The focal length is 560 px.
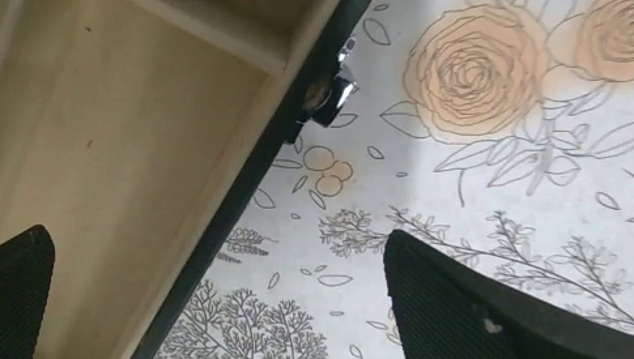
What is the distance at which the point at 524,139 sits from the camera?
17.8 centimetres

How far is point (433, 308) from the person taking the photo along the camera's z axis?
0.396 feet

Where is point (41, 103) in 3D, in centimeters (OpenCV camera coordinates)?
(-8.7, -2.4, 16.6)

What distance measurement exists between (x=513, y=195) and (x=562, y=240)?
24 mm

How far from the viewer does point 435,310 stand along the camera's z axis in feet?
0.392

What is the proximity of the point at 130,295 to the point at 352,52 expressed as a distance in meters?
0.116

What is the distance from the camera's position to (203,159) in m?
0.177

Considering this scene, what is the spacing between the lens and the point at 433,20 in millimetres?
162

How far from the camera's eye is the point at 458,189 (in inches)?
7.24

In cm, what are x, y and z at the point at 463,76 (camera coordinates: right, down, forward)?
(4.1, -3.0, 16.9)

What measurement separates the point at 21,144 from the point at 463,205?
0.469ft

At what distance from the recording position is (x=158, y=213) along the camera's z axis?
0.606ft

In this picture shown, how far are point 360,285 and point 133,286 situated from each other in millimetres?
80

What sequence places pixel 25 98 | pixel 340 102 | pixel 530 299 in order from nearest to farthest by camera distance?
1. pixel 530 299
2. pixel 340 102
3. pixel 25 98

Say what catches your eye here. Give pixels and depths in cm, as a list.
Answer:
- wooden box [105, 109]: 16.9 cm

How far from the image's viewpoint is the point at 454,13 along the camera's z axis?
0.162m

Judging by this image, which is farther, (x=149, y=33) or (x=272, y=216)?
(x=272, y=216)

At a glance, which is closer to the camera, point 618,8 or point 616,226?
point 618,8
